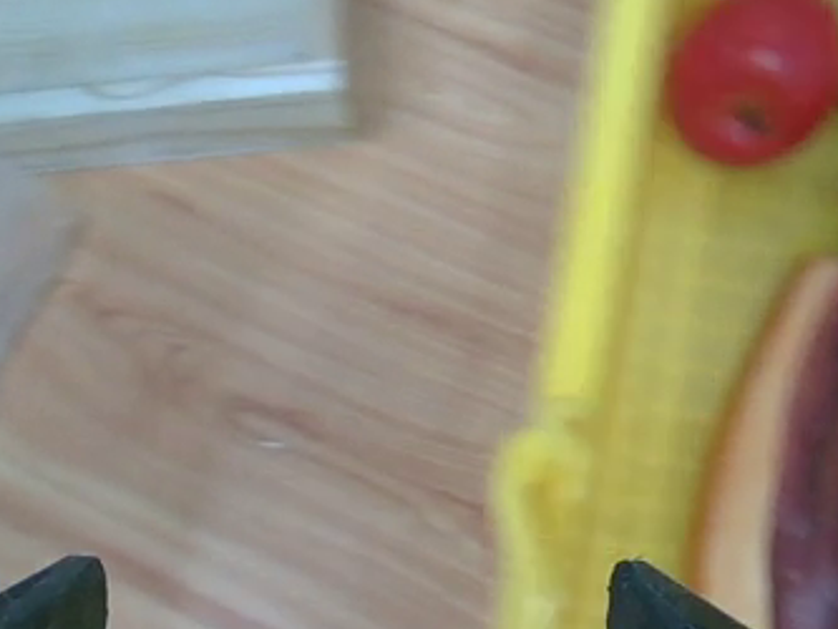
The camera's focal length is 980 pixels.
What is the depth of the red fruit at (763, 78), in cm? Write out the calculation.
Real size ≈ 7.0 cm
Opposite edges: (702, 17), (814, 129)
Size in the image = sqrt((814 - 702)^2 + (129 - 17)^2) = 158 px
Distance = focal length * real size / size in the image = 980 * 7.0 / 158 = 43.4 cm
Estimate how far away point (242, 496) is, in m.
0.475
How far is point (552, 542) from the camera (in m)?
0.219
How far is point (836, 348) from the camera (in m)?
0.427
